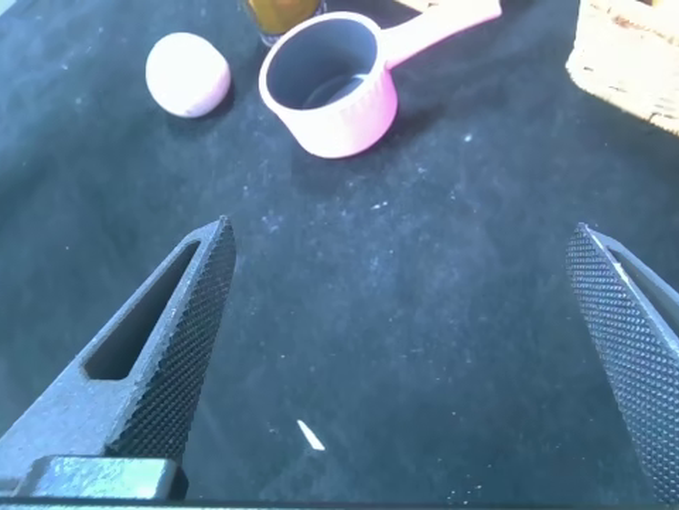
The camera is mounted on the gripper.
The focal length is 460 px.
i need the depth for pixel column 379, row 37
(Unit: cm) Maybe 29.5 centimeters.
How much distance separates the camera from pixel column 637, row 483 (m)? Approximately 0.201 meters.
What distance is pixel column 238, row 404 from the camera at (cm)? About 29.1 centimeters from the camera.
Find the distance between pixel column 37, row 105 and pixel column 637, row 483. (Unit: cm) Somewhere around 62.1 centimeters.
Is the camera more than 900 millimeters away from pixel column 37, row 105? no
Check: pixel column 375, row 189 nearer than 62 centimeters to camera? yes
